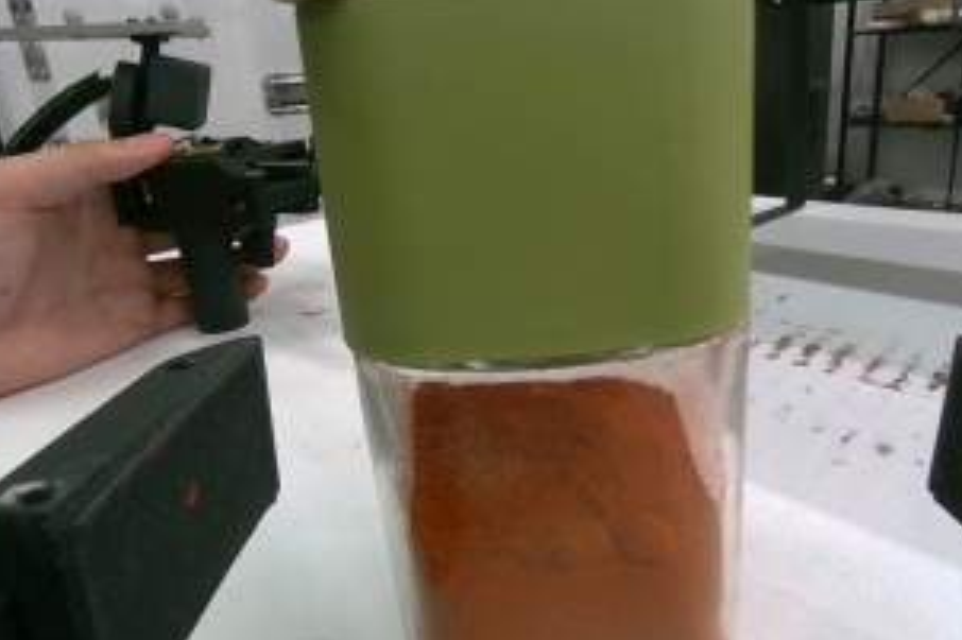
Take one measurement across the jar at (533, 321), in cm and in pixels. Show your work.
Actual size ~ 5.7 cm
Edge pixels: (342, 321), (746, 321)
Apparent size = 746 - 342 = 404 px
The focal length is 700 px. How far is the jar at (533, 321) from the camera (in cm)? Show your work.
Distance from the camera = focal length * actual size / apparent size = 700 * 5.7 / 404 = 9.9 cm
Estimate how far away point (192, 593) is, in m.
0.071
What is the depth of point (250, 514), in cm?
8.4
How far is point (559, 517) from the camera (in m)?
0.100
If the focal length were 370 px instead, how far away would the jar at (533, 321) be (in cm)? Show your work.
Distance from the camera = focal length * actual size / apparent size = 370 * 5.7 / 404 = 5.2 cm
